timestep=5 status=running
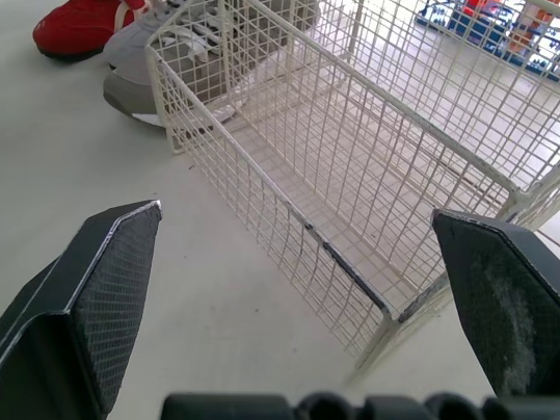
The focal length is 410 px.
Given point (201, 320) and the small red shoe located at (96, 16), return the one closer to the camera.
point (201, 320)
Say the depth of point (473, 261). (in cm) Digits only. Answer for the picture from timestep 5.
8.5
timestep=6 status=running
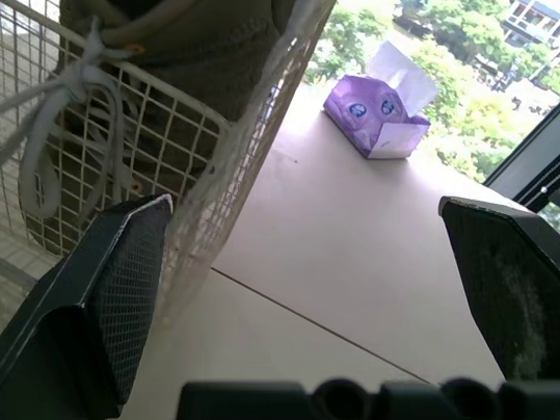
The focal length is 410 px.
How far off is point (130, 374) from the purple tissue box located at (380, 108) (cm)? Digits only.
46.1
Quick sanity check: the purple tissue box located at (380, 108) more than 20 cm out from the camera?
yes
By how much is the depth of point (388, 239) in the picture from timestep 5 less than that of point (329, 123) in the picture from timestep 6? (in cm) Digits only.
28.6
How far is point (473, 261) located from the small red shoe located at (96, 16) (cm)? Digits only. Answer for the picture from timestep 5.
47.2
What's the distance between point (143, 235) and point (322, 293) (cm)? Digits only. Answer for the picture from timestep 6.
28.5
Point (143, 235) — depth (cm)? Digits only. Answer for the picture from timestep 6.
8.3
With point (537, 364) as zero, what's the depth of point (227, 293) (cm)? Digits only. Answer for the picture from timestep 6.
25.0
